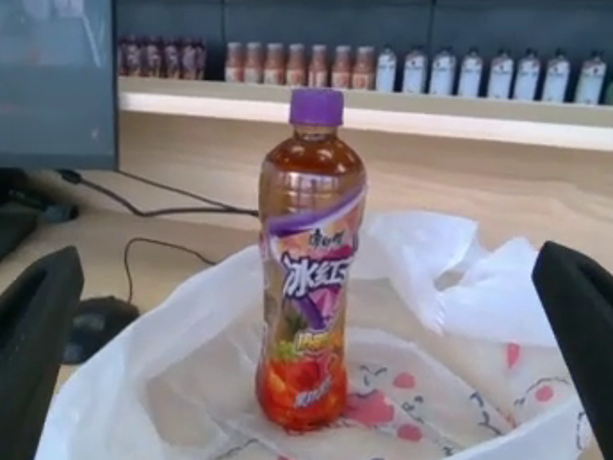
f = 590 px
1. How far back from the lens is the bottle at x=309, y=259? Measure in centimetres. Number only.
32.2
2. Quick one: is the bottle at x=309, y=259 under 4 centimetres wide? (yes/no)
no
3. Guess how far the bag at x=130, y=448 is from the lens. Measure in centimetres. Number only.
31.6
